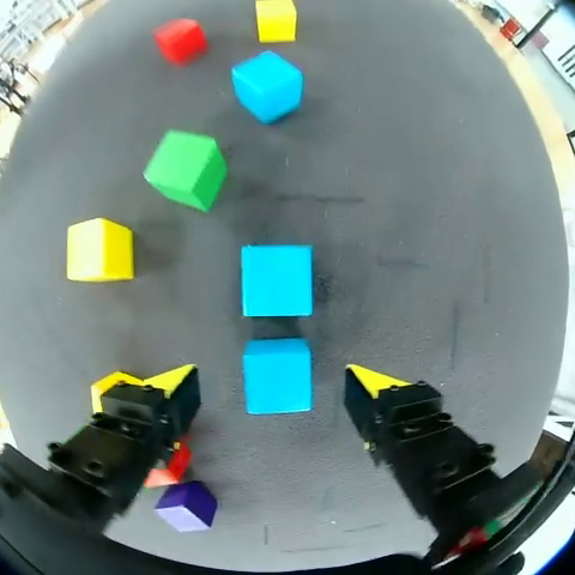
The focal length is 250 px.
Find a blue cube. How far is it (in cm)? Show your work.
Pixel: (276, 374)
Opposite edges: (243, 376), (312, 376)
Apparent size = 312 - 243 = 69 px
Real size ≈ 3.0 cm
Distance from the camera = focal length * real size / apparent size = 250 * 3.0 / 69 = 10.9 cm
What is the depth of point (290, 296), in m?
0.108
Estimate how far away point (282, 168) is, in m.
0.139
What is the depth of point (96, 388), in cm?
10.6
